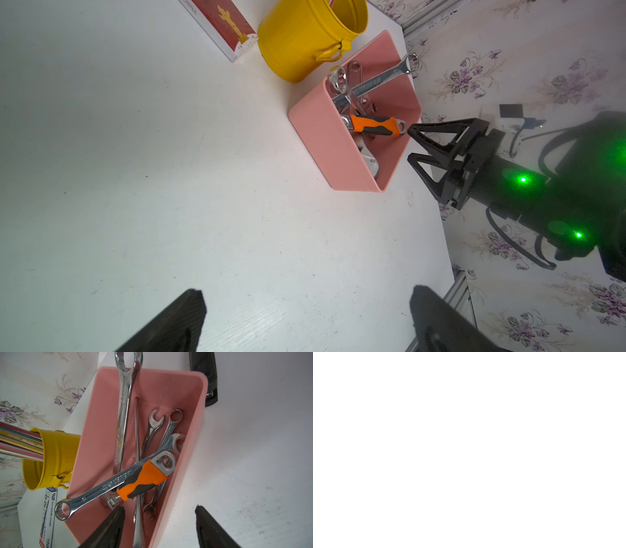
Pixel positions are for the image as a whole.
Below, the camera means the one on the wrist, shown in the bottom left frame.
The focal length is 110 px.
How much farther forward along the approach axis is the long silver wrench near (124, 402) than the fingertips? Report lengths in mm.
around 92 mm
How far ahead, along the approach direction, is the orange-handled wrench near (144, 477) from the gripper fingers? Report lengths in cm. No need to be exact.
around 4 cm
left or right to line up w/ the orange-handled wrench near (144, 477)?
left
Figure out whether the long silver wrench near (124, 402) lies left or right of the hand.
left
